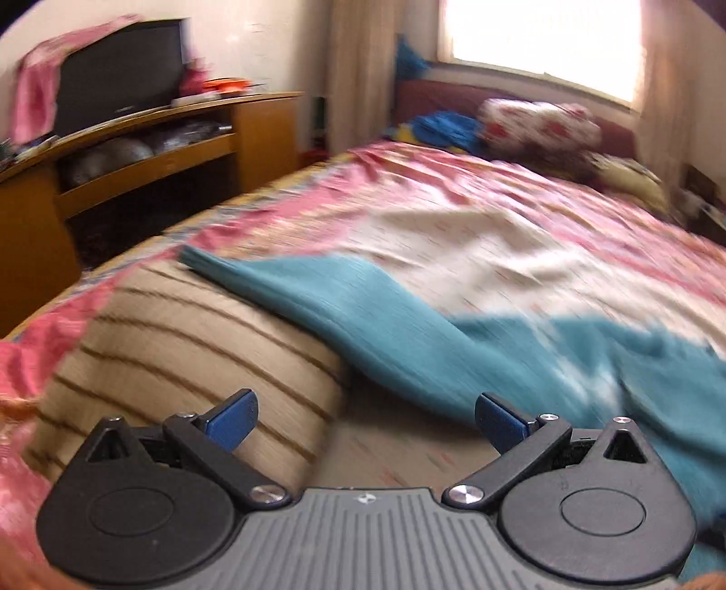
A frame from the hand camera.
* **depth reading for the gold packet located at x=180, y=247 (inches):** no gold packet in this image
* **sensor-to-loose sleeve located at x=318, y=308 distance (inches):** 8.2
